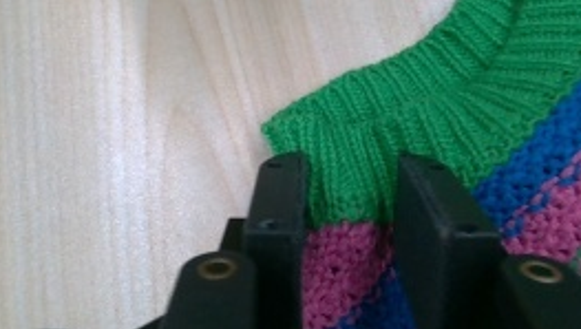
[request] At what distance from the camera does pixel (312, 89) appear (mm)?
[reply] 126 mm
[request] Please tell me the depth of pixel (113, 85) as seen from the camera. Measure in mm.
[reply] 130 mm
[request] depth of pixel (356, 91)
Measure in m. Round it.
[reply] 0.11 m
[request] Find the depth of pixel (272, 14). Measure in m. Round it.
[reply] 0.13 m
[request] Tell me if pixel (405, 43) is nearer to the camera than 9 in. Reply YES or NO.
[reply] YES
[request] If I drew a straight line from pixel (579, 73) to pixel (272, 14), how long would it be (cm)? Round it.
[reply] 8 cm
